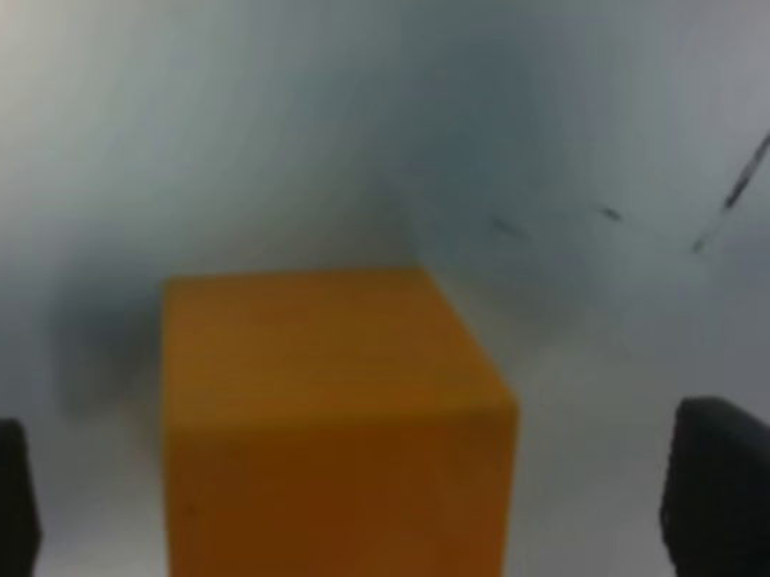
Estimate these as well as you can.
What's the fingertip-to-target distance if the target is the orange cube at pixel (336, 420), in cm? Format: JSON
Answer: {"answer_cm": 2.9}
